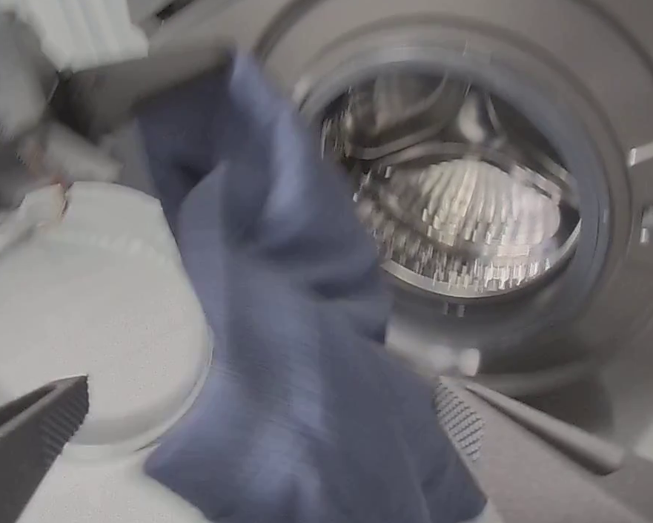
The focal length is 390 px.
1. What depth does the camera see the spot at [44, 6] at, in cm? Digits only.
117.3
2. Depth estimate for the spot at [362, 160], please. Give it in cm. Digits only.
71.2
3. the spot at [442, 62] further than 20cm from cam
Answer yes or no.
yes
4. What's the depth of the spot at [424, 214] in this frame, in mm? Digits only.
700
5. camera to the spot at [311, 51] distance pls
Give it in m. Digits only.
0.318
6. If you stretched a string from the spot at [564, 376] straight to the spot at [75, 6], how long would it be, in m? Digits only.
1.777
